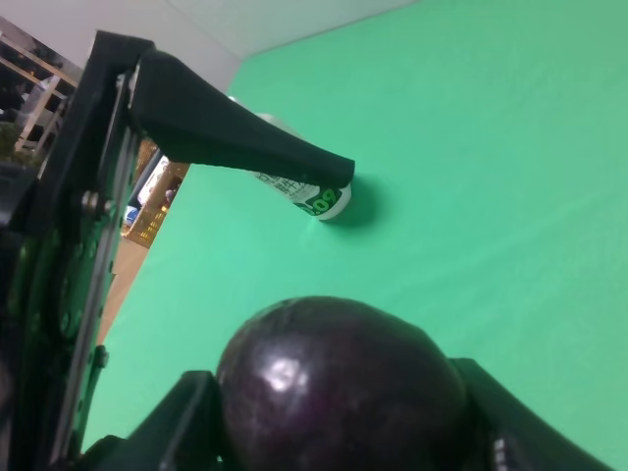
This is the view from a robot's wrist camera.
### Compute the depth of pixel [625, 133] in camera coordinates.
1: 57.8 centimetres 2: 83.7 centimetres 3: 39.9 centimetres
3

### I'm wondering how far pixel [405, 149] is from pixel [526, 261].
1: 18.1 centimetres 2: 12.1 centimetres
1

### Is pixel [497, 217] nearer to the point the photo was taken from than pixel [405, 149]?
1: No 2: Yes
2

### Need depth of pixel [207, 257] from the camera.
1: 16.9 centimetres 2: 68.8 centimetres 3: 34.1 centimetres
2

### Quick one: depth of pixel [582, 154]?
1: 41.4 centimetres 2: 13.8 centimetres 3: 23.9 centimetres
1

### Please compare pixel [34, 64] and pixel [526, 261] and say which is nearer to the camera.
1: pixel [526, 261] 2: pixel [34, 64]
1

